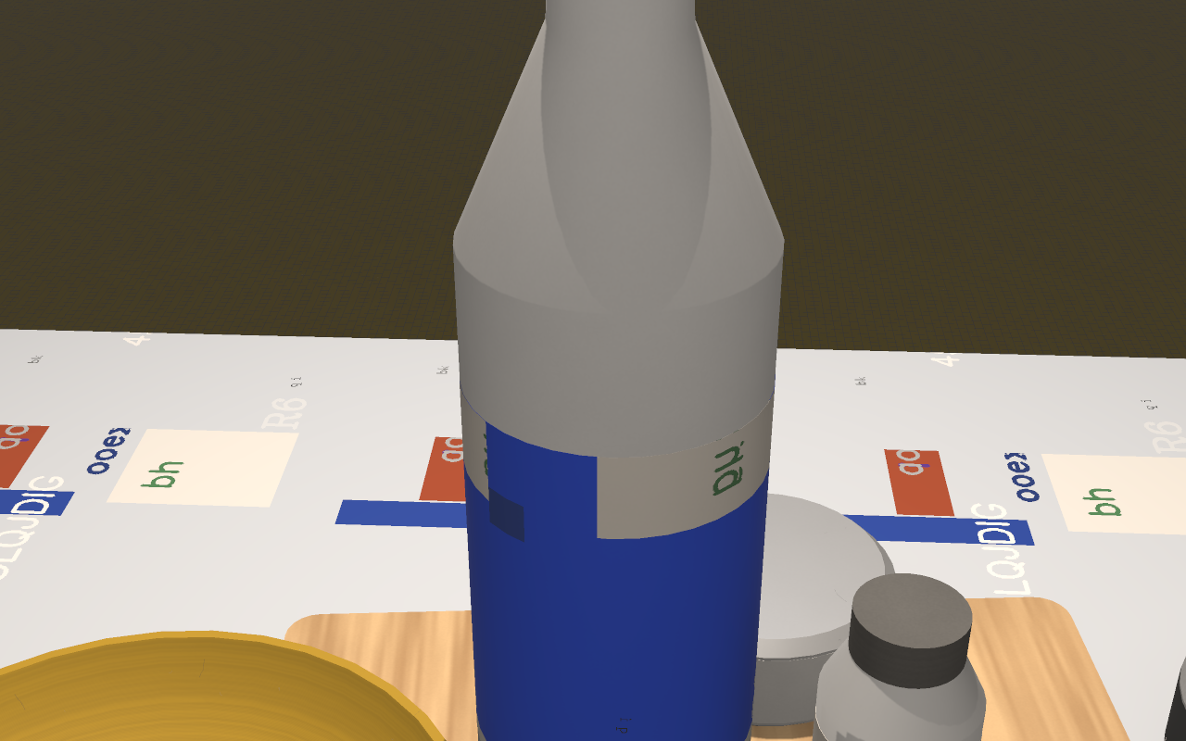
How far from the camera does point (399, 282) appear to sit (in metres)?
2.569

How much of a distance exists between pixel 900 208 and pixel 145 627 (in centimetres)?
243.3

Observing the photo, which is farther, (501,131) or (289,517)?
(289,517)

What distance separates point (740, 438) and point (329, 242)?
241.2 cm

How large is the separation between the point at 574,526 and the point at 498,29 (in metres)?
3.482

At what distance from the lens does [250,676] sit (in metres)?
0.458

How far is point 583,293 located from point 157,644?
0.207 metres

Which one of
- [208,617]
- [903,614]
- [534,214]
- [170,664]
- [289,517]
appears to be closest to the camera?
[534,214]

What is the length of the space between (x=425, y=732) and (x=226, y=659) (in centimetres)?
7.2

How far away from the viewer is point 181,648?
1.505 ft

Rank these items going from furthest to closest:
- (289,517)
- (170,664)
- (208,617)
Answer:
(289,517), (208,617), (170,664)

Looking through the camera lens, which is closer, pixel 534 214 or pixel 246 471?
pixel 534 214

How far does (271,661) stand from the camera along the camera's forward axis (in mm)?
456

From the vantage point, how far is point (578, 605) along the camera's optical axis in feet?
1.199

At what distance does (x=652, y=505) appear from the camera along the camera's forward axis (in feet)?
1.151

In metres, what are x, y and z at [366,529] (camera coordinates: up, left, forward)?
(-0.059, 0.084, 0.575)

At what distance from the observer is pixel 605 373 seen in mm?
333

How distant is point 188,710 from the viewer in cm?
45.8

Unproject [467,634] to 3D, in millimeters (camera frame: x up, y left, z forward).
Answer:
(-89, 42, 523)

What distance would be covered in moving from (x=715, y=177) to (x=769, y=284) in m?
0.029

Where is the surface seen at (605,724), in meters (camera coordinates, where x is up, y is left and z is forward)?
(-0.087, -0.003, 0.383)

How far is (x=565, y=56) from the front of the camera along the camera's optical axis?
32.3cm
